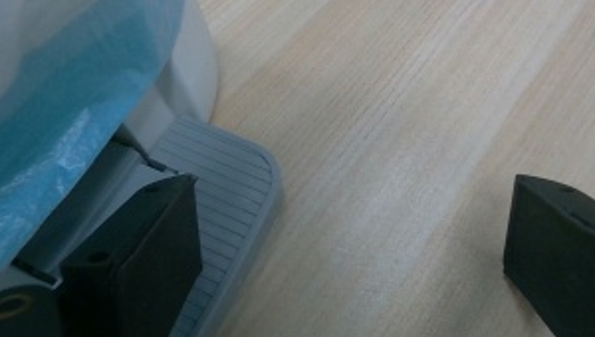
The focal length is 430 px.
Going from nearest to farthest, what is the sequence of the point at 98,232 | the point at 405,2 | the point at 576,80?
the point at 98,232
the point at 576,80
the point at 405,2

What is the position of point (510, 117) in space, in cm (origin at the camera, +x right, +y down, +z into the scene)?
(6.5, -1.5, 12.8)

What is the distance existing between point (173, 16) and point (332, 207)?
0.214ft

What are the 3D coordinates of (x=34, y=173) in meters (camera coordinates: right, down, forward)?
(-0.050, 0.001, 0.085)

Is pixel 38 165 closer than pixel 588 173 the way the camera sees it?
Yes

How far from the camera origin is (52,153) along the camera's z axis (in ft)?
0.287

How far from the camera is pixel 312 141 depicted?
137 mm

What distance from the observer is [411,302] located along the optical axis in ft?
0.347

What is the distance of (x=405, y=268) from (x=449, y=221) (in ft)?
0.059

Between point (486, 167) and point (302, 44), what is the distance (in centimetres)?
8.0

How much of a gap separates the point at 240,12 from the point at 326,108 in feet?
0.211

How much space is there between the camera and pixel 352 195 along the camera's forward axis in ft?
0.407

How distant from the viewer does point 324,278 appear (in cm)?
11.3

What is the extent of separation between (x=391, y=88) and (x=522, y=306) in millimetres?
77

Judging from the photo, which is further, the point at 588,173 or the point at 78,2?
the point at 588,173

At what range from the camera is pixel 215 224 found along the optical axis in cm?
11.6

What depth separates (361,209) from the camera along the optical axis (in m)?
0.121

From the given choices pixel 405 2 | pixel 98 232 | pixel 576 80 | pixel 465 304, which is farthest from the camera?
pixel 405 2

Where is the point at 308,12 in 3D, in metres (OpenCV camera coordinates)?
(0.005, -0.061, 0.170)

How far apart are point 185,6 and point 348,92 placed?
2.24 inches

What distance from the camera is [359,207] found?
0.400ft

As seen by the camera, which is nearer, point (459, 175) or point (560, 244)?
point (560, 244)

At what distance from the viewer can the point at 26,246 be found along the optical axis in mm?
91
